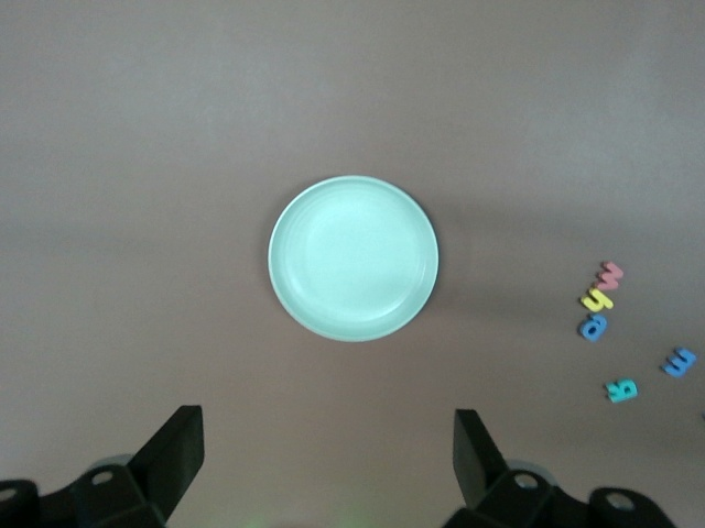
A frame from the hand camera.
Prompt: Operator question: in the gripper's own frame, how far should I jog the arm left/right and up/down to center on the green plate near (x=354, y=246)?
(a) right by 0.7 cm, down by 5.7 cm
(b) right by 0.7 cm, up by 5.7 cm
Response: b

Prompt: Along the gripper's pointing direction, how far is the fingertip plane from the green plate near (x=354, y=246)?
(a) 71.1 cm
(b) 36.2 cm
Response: b

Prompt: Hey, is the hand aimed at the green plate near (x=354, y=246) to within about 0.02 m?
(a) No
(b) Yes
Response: a

